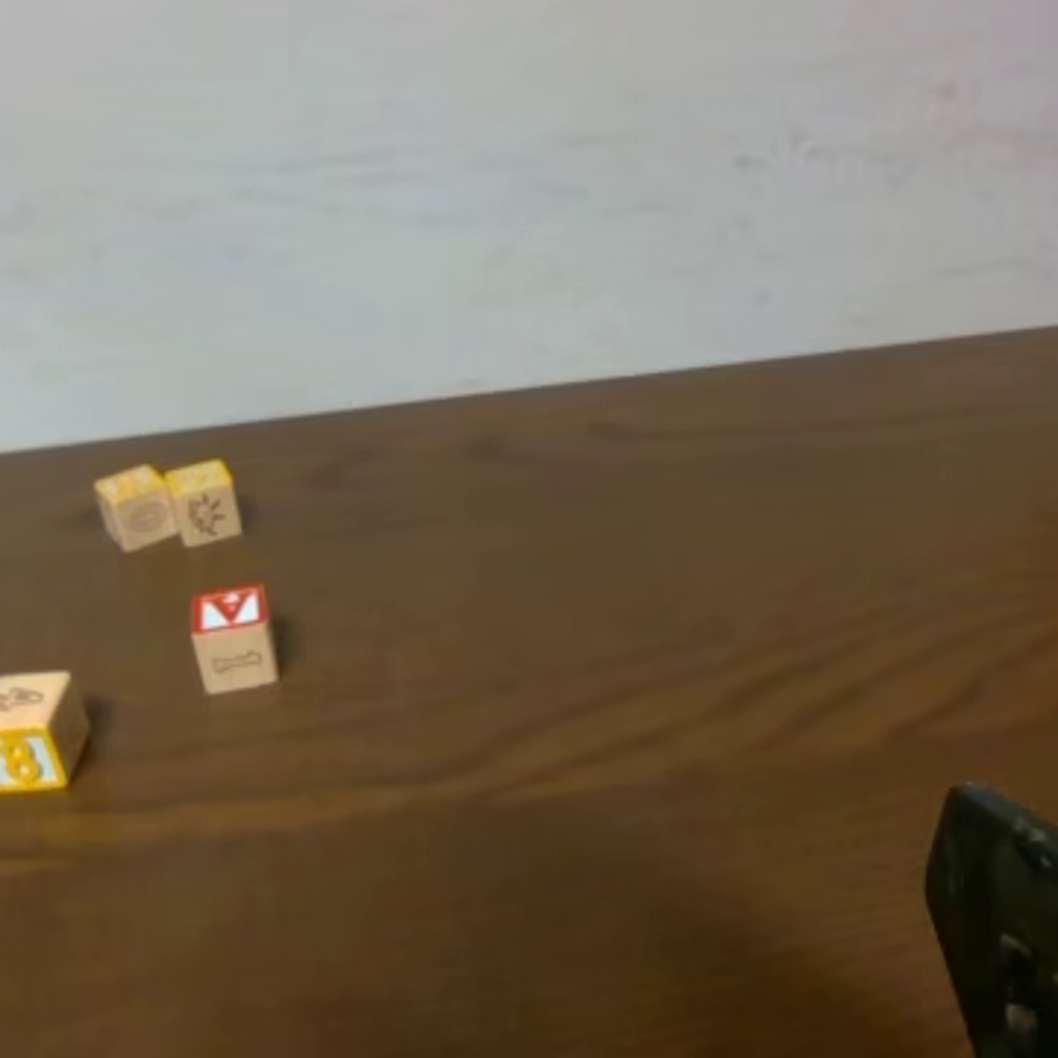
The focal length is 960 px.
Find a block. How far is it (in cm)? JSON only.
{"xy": [24, 733], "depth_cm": 33.3}
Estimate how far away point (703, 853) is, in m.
0.300
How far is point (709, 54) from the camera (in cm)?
53.7
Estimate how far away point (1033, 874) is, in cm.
7.9
